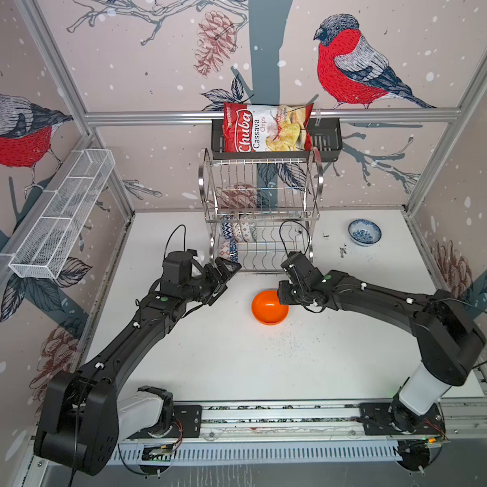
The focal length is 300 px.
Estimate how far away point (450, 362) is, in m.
0.45
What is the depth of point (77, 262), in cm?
94.6
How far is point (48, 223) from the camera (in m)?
0.77
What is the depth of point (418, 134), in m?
1.04
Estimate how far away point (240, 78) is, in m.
0.92
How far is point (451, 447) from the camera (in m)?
0.71
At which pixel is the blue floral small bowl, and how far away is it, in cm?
(363, 231), 114.6 cm
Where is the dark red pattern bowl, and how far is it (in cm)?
(237, 227), 100.5 cm
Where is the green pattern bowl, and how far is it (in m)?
(254, 229), 1.113 m
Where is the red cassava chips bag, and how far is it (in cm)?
(263, 128), 90.3 cm
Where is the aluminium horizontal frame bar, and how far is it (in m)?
(90, 114), 0.959 m
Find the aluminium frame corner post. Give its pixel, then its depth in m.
(48, 44), 0.787 m
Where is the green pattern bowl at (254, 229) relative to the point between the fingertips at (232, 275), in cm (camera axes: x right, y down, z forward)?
6.0, -13.4, 27.7
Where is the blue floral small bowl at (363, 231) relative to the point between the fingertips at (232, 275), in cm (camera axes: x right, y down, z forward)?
48.2, -12.7, 31.0
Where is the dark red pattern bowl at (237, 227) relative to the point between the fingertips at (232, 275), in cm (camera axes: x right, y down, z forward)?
0.3, -13.9, 16.9
